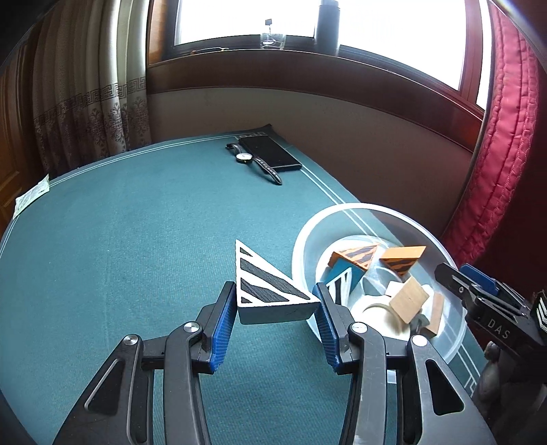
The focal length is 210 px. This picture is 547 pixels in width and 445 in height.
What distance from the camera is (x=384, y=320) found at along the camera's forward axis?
0.526 feet

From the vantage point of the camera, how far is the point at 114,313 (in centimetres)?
15.4

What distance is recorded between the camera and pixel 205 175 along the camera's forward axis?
339 millimetres

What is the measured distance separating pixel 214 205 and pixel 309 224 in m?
0.138

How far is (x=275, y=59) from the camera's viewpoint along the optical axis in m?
0.394

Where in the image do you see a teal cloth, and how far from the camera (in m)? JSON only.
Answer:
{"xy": [136, 239], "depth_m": 0.225}

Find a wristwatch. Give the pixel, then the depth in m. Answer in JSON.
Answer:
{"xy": [244, 157], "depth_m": 0.382}

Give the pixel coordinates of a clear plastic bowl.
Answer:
(359, 212)

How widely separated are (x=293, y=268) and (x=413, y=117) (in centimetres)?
51.4

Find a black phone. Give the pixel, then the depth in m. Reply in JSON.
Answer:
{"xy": [269, 152], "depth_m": 0.406}

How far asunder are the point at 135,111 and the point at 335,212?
710 millimetres

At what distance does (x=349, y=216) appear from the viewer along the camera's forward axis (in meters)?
0.290

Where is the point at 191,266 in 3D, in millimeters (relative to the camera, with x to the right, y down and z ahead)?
(-87, 37, 211)

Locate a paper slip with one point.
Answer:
(32,196)

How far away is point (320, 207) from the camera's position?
305mm

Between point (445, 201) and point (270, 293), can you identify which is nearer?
point (270, 293)

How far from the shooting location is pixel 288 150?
44.0cm

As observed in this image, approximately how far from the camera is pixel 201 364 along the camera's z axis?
0.200ft

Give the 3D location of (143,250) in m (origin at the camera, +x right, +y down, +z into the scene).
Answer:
(-0.155, 0.022, 0.215)

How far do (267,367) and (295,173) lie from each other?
0.312 m

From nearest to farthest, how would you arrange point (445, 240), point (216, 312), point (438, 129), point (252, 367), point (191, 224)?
point (216, 312) < point (252, 367) < point (191, 224) < point (438, 129) < point (445, 240)

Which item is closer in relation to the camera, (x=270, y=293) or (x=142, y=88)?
(x=270, y=293)
